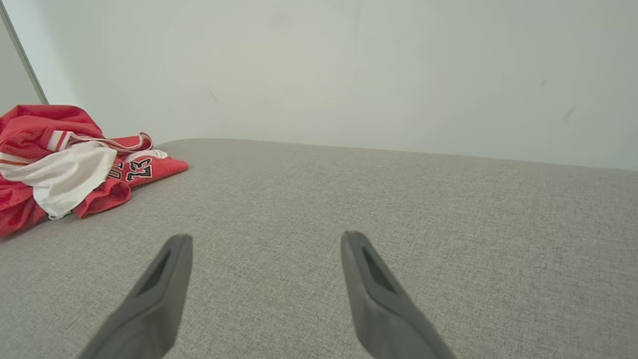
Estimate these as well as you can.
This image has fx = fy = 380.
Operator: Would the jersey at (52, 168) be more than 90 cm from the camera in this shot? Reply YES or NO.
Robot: NO
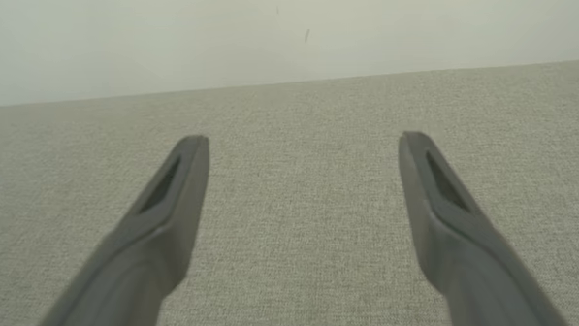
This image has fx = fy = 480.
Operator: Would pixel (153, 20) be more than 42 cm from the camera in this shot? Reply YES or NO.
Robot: YES
